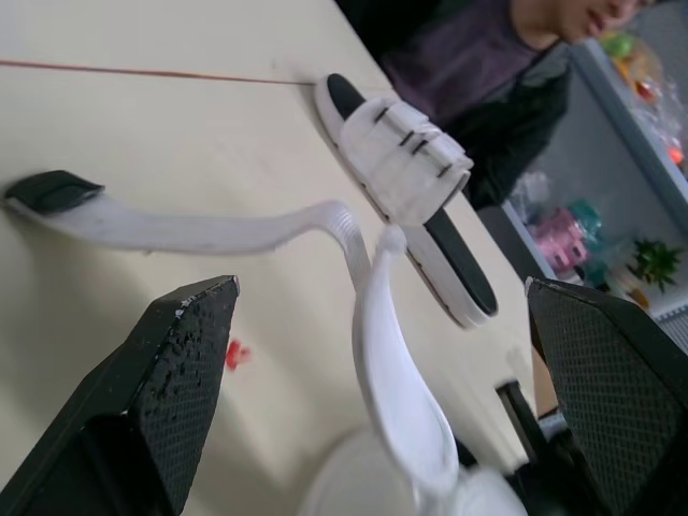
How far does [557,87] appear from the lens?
836 millimetres

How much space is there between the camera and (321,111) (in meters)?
0.361

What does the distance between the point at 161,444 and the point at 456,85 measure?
3.004 ft

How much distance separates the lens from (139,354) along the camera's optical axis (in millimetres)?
63

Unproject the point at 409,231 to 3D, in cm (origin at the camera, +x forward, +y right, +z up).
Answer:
(36.7, 5.5, 2.2)

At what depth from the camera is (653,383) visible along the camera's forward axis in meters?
0.061

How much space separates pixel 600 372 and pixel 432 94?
35.00 inches

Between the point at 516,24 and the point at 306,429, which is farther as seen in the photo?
the point at 516,24

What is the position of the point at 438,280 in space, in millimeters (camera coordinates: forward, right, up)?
(374, 81, -20)

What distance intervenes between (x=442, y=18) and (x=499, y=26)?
0.112m

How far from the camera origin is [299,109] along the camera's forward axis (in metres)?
0.365

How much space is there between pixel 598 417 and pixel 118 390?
0.078 meters

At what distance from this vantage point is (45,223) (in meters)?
0.133

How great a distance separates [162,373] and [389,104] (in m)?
0.327

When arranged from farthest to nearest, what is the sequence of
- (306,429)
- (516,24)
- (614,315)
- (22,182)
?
(516,24) > (306,429) > (22,182) > (614,315)

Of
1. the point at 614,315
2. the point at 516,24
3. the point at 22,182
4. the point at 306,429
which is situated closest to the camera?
the point at 614,315

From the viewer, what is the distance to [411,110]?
1.172 feet

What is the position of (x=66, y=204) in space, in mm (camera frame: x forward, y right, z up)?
(136, -91, 17)

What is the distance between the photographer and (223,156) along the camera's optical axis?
9.43 inches

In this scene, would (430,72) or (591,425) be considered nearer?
(591,425)

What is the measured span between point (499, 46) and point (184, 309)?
0.930 meters

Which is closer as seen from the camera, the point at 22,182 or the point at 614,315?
the point at 614,315

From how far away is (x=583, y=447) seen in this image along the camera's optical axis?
7.9 centimetres
